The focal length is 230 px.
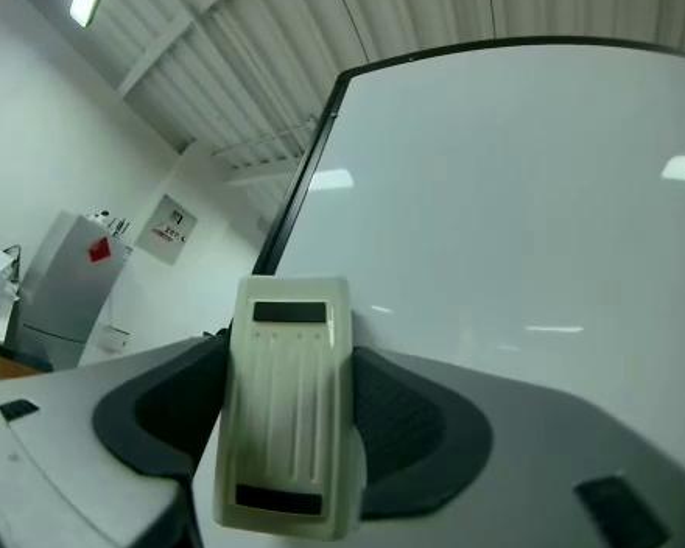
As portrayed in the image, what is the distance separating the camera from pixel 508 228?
11.4 cm

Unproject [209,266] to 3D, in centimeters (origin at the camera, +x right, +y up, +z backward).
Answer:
(-142.0, 3.8, -227.8)

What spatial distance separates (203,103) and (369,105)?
212.0 cm

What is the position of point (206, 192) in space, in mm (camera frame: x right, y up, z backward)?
(-1430, 837, -2102)

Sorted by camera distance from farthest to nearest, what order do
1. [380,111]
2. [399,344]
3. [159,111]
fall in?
[159,111], [380,111], [399,344]

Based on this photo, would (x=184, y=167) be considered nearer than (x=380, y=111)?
No

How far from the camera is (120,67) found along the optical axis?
3.087 feet

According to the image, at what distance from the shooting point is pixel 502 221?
0.383 feet

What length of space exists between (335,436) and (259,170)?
243.2 centimetres

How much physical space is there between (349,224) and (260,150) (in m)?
2.251

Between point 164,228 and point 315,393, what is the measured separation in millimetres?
2379

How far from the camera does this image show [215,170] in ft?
7.078

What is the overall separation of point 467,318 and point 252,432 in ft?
0.338

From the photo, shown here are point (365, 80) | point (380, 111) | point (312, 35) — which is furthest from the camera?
point (312, 35)

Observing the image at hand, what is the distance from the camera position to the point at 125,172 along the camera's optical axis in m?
1.377

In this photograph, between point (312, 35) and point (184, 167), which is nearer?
point (312, 35)

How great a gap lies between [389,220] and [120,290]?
2336mm

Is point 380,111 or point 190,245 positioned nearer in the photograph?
point 380,111

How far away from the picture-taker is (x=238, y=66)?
1067mm

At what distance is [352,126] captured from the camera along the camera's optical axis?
0.194 metres

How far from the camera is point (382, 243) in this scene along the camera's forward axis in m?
0.139

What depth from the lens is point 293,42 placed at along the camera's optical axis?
0.950 metres

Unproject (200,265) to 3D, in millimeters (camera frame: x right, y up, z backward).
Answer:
(-1475, 48, -2177)
